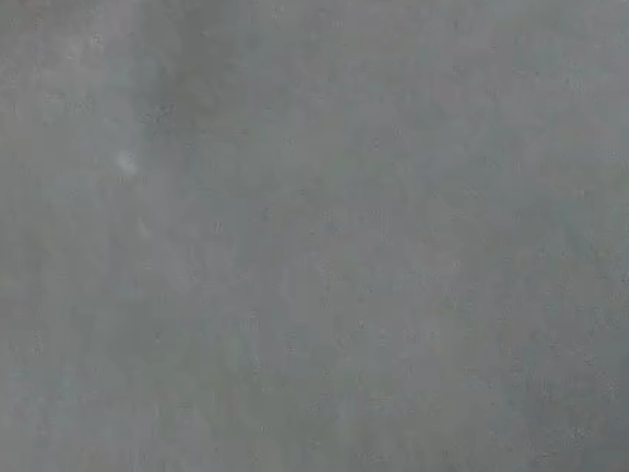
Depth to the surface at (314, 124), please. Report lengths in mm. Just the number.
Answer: 262
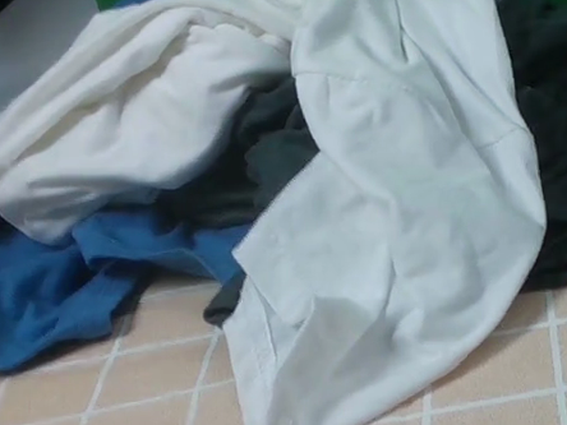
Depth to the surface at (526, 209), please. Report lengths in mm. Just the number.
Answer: 434
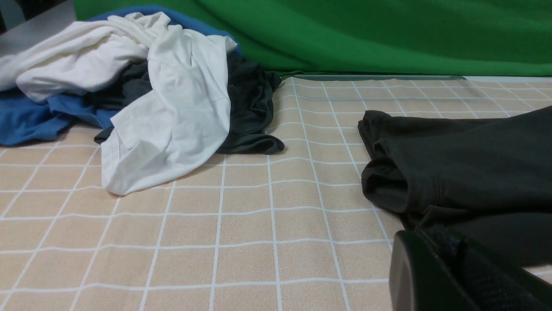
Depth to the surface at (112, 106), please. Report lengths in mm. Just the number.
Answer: 489
